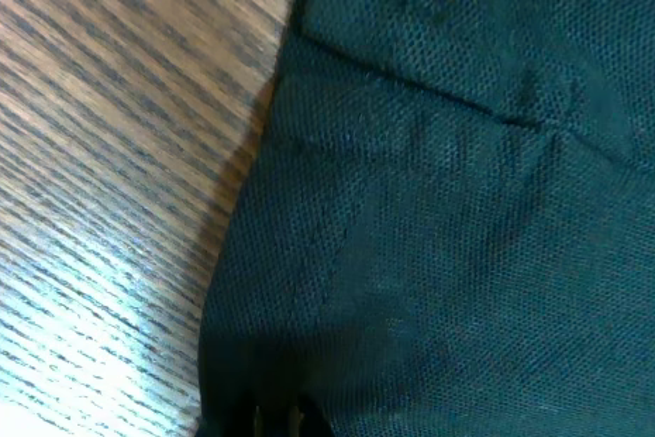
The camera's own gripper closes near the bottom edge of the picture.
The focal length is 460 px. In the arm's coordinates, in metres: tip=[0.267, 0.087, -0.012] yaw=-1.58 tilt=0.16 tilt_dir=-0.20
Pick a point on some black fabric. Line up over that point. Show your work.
Black fabric: pixel (466, 288)
Where the gripper would land: (270, 405)
Offset right in the image ≈ 0.040 m
Offset up in the image ≈ 0.026 m
Image right, in the arm's axes = (cos(yaw), sin(yaw)) = (cos(-1.58), sin(-1.58)) = (-0.009, -1.000)
Image up, in the arm's axes = (-sin(yaw), cos(yaw)) = (1.000, -0.009)
Move = offset right × image right + offset up × image up = 0.040 × (-0.009, -1.000) + 0.026 × (1.000, -0.009) = (0.026, -0.040) m
Goal = tip + move = (0.267, 0.087) + (0.026, -0.040) = (0.293, 0.047) m
Length of the move = √(0.026² + (-0.040)²) = 0.048 m
Lined up before the move (within 0.02 m)? 0.048 ≥ 0.02, so no
